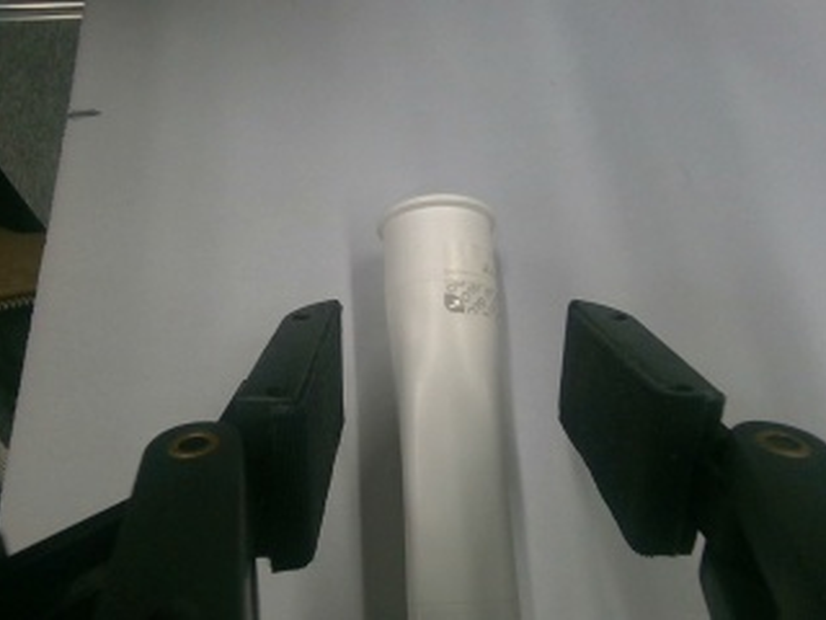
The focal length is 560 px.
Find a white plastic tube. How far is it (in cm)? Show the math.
Location: (437, 226)
Endpoints: (401, 412), (502, 404)
Apparent size = sqrt((502 - 401)**2 + (412 - 404)**2) = 101 px
Real size ~ 2.0 cm
Depth = focal length * real size / apparent size = 560 * 2.0 / 101 = 11.1 cm
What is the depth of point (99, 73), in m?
0.159
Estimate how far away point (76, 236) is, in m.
0.142
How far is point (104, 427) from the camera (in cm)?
12.6
